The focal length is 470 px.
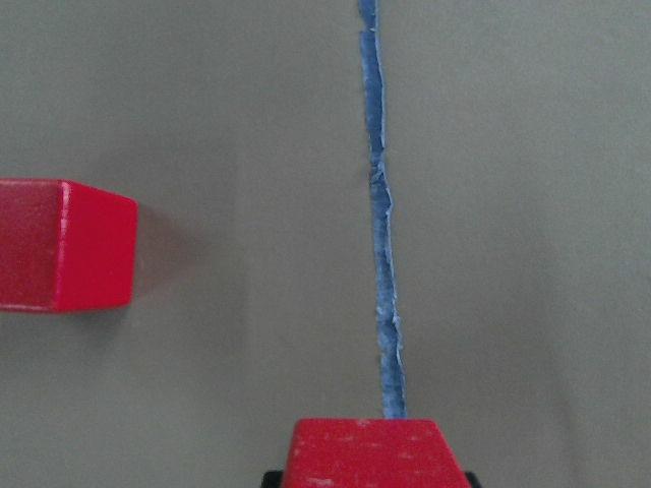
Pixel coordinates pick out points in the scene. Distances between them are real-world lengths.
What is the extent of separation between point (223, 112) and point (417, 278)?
0.379 ft

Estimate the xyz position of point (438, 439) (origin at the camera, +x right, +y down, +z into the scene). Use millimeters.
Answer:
(32, 56, 133)

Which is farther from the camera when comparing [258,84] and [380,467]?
[258,84]

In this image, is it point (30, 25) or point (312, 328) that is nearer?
point (312, 328)

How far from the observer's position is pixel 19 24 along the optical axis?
234 millimetres

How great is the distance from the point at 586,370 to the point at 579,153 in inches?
3.51

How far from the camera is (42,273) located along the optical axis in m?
0.168

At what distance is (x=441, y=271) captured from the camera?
7.83 inches

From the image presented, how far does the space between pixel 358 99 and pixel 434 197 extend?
0.182 feet

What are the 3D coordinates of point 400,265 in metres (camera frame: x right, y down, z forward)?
(0.031, 0.010, 0.201)

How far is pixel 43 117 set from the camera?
0.750 feet

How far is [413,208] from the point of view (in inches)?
7.96

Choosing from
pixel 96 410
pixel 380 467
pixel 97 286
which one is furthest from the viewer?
pixel 96 410

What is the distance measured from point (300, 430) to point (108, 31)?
0.206 m

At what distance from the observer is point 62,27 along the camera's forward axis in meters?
0.231

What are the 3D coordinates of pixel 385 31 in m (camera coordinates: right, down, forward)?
(0.026, -0.094, 0.210)

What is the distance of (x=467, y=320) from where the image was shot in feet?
0.644

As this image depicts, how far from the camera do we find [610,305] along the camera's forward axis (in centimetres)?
19.0

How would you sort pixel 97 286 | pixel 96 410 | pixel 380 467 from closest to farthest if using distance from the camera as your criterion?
pixel 380 467 < pixel 97 286 < pixel 96 410

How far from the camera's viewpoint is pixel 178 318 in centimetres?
21.2

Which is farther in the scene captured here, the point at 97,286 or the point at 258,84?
the point at 258,84

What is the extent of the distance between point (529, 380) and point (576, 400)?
1.9cm

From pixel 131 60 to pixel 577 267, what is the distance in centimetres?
22.1
